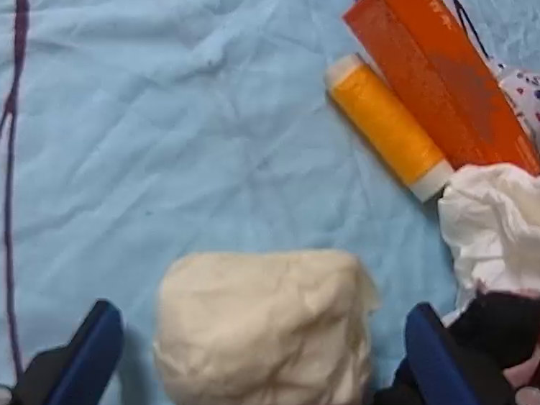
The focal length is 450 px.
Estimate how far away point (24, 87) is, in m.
0.141
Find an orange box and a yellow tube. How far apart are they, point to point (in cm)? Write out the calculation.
Orange box: at (444, 71), depth ~ 13.2 cm
Yellow tube: at (390, 125), depth ~ 14.6 cm
Offset across the image ~ 2.3 cm
Depth offset = 14.6 - 13.2 = 1.4 cm
Straight-line distance = sqrt(offset across the image**2 + depth offset**2) = sqrt(2.3**2 + 1.4**2) = 2.7 cm
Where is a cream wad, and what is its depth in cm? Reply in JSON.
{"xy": [264, 341], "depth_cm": 9.8}
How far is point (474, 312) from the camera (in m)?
0.098
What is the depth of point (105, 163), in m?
0.138
